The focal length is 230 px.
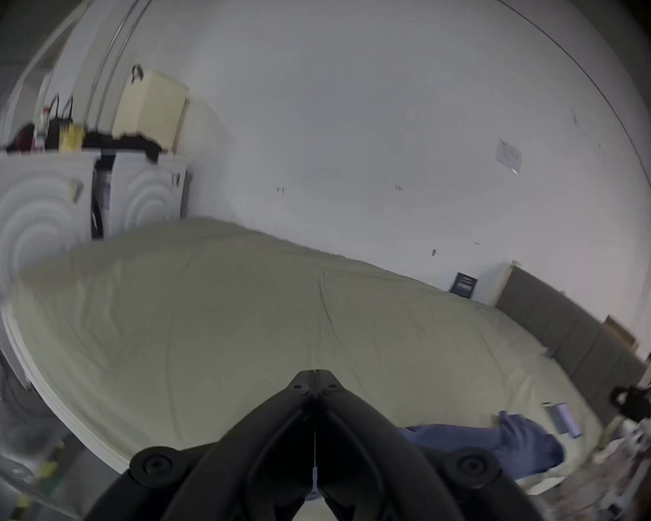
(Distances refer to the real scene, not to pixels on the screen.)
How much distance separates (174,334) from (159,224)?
73.9 cm

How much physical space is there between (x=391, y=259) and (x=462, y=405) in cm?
98.9

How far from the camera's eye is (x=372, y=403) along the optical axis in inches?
13.76

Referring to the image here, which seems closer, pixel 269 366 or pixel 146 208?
pixel 269 366

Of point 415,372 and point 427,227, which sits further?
point 427,227

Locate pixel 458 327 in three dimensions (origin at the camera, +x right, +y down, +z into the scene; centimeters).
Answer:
(52.1, 25.2, 76.0)

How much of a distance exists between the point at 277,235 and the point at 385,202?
65.7 cm

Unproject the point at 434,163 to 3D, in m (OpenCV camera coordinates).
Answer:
(0.627, -0.559, 1.140)

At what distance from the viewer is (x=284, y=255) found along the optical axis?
93.9 cm

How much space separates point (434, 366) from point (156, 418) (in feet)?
1.944

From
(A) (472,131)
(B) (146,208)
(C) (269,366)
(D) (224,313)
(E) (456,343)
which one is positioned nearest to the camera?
(C) (269,366)

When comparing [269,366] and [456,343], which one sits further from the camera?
[456,343]

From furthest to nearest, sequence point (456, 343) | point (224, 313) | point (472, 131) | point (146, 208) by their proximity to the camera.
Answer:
1. point (472, 131)
2. point (146, 208)
3. point (456, 343)
4. point (224, 313)

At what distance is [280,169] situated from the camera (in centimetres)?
121.7

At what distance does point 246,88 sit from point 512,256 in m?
2.042

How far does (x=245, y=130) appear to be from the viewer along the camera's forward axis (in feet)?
3.805

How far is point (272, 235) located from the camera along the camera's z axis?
119.4 cm

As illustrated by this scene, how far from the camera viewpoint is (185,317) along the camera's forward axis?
402 mm

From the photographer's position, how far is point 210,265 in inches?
25.56

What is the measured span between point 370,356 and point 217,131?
1452 mm

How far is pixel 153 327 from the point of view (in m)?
0.338

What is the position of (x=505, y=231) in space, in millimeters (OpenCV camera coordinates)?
(1189, -210, 1196)

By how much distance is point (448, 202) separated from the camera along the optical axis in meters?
1.192
